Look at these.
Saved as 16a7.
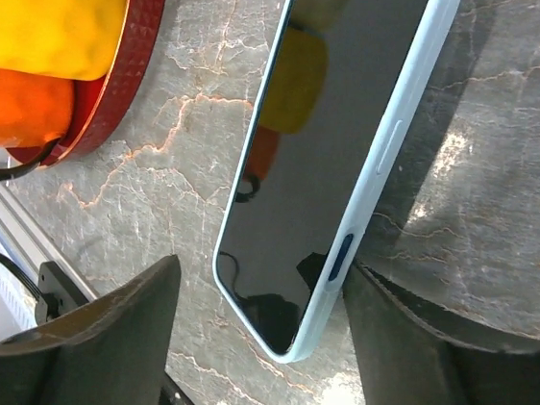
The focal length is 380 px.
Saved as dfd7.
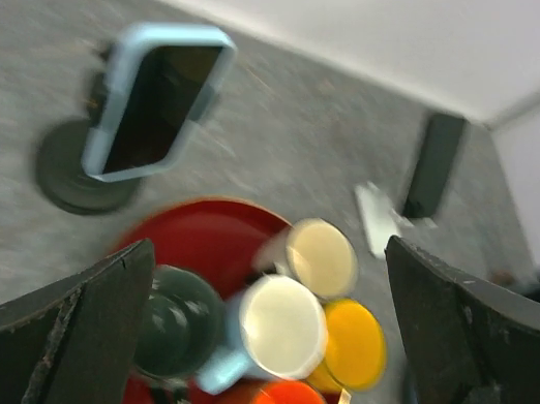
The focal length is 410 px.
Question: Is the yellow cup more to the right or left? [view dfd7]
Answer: right

